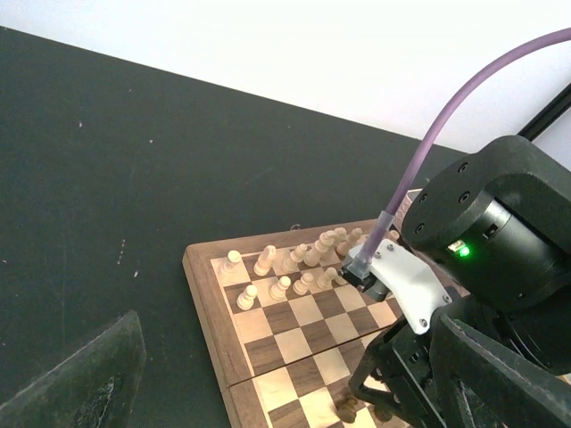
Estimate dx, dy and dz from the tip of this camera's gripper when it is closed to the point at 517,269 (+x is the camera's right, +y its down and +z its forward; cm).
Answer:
(10.0, -1.0, 5.6)

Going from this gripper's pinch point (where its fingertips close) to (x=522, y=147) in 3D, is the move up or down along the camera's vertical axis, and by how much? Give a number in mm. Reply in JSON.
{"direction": "up", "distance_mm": 63}

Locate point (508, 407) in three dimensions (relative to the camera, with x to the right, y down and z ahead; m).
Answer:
(0.040, 0.035, 0.063)

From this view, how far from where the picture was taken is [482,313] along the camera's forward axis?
201 millimetres

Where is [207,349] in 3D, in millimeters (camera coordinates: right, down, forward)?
(-73, 123, 323)

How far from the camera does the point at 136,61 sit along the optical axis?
613 mm

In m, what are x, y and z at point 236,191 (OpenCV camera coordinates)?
(-0.067, -0.034, 0.470)

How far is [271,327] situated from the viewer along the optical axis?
1.096 ft

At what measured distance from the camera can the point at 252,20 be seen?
58.8 centimetres

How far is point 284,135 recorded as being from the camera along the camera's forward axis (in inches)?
23.66

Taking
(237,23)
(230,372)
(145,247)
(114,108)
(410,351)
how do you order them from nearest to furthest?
(410,351), (230,372), (145,247), (114,108), (237,23)

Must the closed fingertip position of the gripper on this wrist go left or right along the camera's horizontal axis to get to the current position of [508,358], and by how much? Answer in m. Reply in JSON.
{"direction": "right", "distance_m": 0.043}

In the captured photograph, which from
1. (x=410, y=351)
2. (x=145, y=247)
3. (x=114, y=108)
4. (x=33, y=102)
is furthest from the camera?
(x=114, y=108)

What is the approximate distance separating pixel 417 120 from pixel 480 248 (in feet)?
2.41

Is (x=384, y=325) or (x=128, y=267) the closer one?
(x=128, y=267)

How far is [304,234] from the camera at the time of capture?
0.43m

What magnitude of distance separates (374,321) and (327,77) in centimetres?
49.8

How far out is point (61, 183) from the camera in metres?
0.38

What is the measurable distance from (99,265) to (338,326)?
0.806ft

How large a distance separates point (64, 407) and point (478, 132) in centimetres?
98.9

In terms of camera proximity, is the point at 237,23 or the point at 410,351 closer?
the point at 410,351

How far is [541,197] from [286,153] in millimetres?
453

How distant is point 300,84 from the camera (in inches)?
27.34

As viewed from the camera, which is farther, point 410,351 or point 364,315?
point 364,315

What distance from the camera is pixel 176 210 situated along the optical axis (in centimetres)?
41.2

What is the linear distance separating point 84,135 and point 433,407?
18.18 inches

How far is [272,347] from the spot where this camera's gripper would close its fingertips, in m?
0.24
